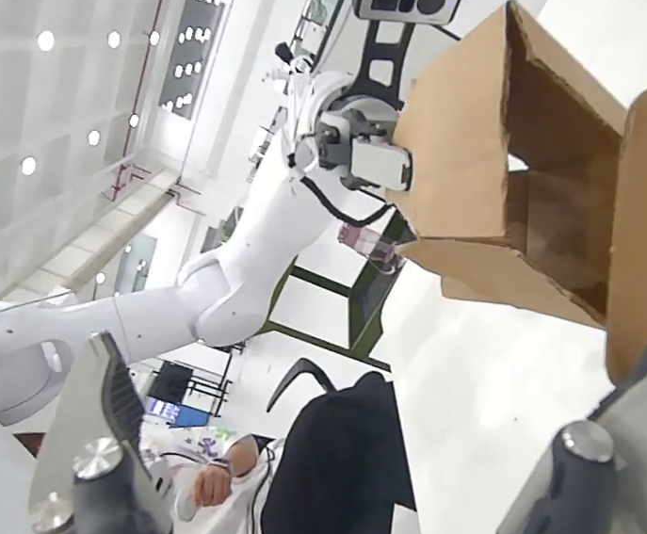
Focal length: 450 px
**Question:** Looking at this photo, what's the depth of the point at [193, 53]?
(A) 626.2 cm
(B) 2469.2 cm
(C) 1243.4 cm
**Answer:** (A)

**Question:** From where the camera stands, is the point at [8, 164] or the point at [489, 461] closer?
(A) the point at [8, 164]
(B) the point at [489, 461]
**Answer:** (B)

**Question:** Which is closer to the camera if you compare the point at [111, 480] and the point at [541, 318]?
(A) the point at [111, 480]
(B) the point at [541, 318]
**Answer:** (A)

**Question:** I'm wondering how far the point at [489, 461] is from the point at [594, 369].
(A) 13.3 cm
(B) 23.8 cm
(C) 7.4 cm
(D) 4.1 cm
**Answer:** (A)

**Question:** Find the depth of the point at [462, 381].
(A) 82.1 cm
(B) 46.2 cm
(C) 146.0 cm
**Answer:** (B)

